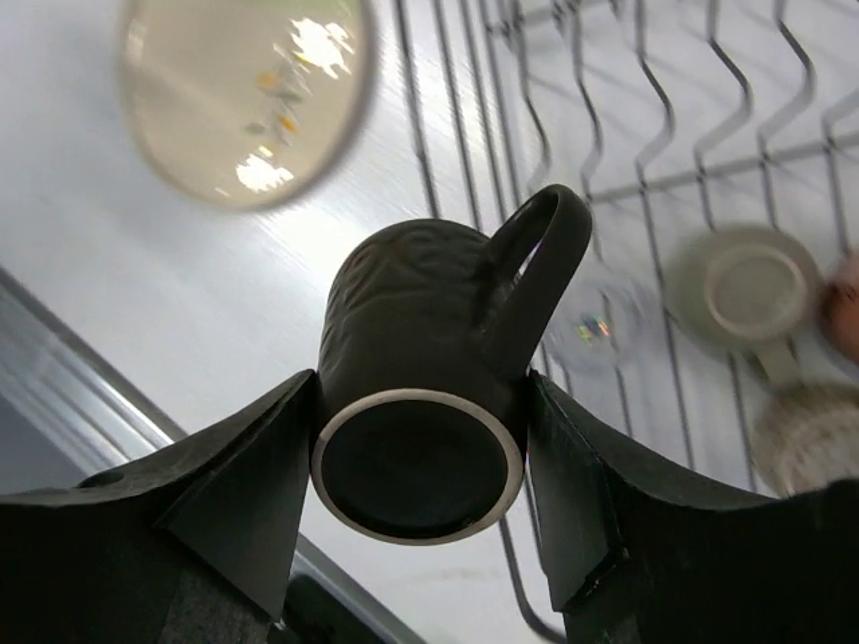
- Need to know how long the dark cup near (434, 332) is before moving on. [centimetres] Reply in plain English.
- About 9.2 cm, I think.
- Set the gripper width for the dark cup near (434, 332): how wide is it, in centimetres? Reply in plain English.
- Around 5.6 cm across.
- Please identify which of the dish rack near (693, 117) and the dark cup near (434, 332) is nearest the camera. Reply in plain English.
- The closer one is the dark cup.
